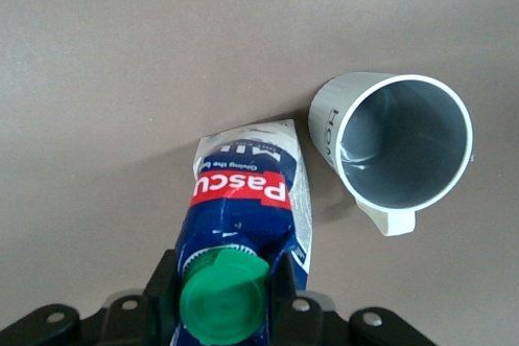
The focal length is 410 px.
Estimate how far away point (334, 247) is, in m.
0.347
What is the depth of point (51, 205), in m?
0.326
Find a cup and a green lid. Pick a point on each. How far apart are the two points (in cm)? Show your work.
Cup: at (395, 134), depth ≈ 31.5 cm
Green lid: at (222, 298), depth ≈ 13.3 cm
Difference across the image ≈ 13.4 cm
Depth difference = 31.5 - 13.3 = 18.2 cm
Total distance = √(difference across the image² + depth difference²) = √(13.4² + 18.2²) = 22.6 cm
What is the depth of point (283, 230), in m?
0.152
